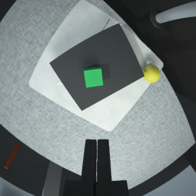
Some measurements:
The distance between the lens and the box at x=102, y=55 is 32.4 cm.
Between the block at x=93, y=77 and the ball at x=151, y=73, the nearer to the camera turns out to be the block.
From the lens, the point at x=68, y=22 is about 35.3 cm away.
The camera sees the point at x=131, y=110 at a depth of 51.0 cm.
